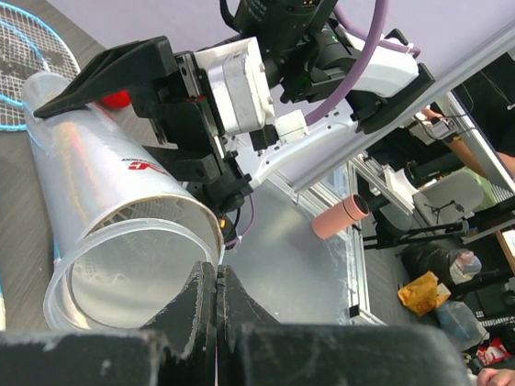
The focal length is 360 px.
> Any idea how wide the bag seen at 421,295 is? In feet, please.
approx. 1.1 feet
> Estimate depth: the bag seen at 421,295. In feet, please.
approx. 10.0 feet
